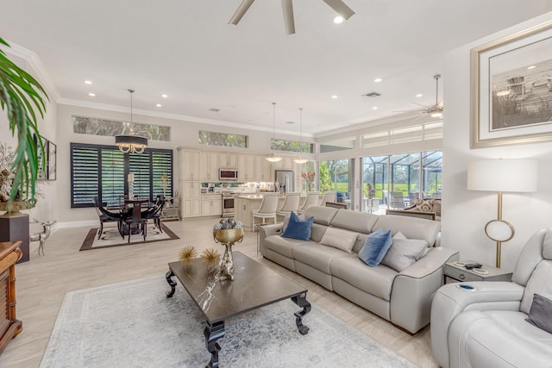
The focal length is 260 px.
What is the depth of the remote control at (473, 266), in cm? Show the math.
Opposite edges: (464, 266), (482, 265)
Actual span parallel to the image plane ≈ 16.1 cm
Apparent span = sqrt((482 - 464)^2 + (266 - 265)^2) = 18 px
Depth = focal length * actual span / apparent span = 260 * 16.1 / 18 = 232.6 cm
